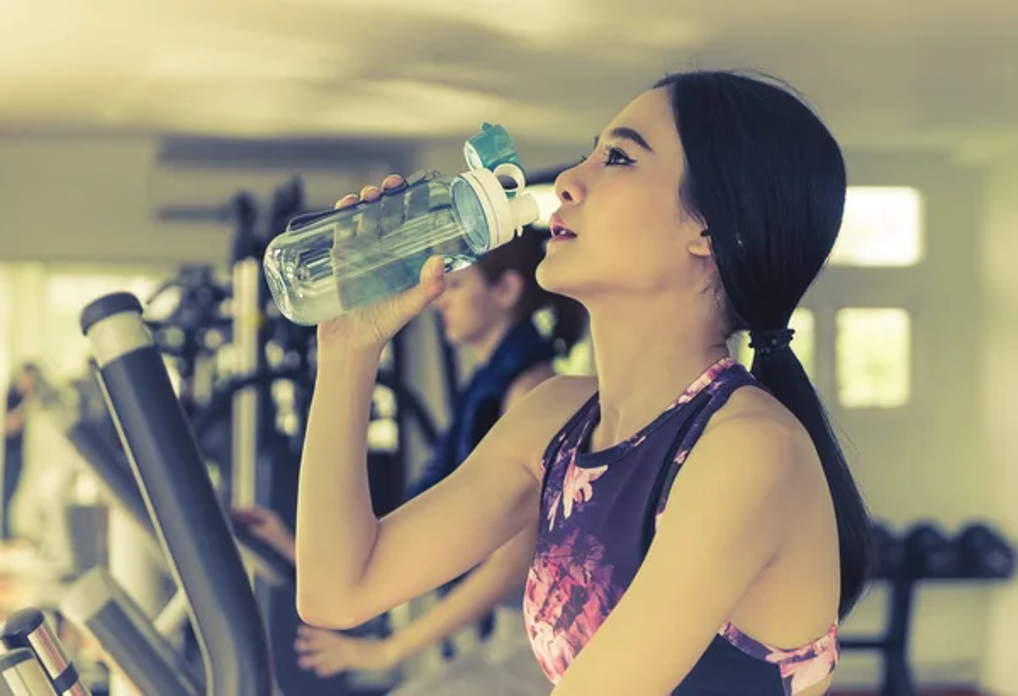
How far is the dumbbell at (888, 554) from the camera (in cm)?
503.5
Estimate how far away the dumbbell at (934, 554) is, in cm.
514.1
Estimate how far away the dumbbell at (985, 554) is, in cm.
521.5
